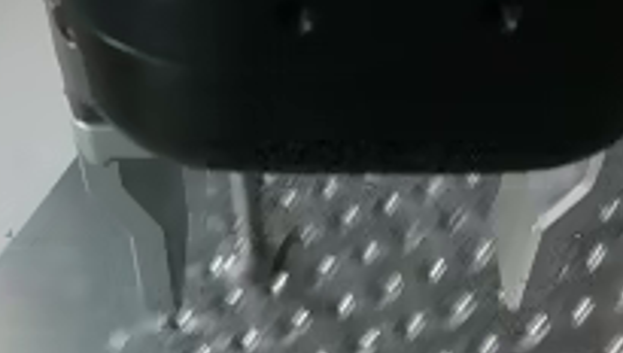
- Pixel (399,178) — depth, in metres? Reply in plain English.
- The depth of pixel (399,178) is 0.285 m.
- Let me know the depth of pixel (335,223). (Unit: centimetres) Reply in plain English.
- Pixel (335,223) has a depth from the camera of 27.3 cm.
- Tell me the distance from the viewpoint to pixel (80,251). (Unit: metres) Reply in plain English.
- Seen from the camera, pixel (80,251) lies at a depth of 0.269 m.
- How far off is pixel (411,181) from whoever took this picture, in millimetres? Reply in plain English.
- Pixel (411,181) sits 284 mm from the camera.
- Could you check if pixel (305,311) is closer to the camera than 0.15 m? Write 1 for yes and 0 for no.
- 0
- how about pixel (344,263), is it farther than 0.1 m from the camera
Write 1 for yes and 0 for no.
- 1
